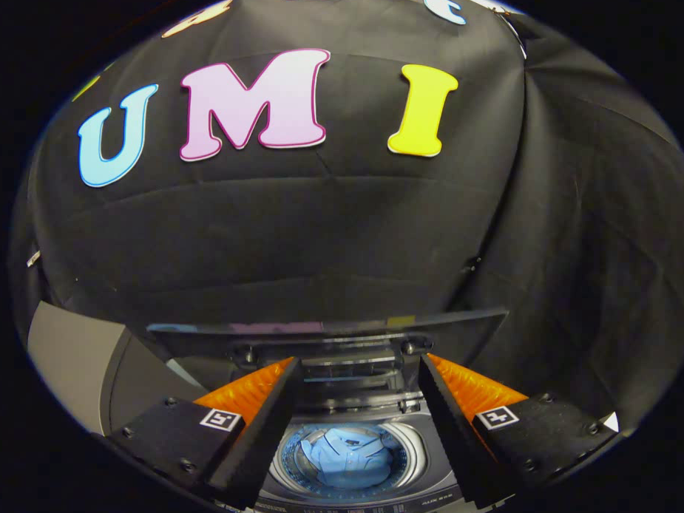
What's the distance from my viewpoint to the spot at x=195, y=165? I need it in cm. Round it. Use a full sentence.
The range from the camera to the spot at x=195, y=165 is 47 centimeters.
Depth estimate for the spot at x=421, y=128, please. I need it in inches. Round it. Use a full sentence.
The spot at x=421, y=128 sits 20 inches from the camera.
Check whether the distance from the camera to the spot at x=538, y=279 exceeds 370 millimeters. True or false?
true
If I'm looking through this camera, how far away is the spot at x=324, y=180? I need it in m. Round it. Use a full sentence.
The spot at x=324, y=180 sits 0.57 meters from the camera.
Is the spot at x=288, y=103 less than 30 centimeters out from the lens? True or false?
false
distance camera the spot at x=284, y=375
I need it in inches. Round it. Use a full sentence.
The z-distance from the camera to the spot at x=284, y=375 is 5 inches.
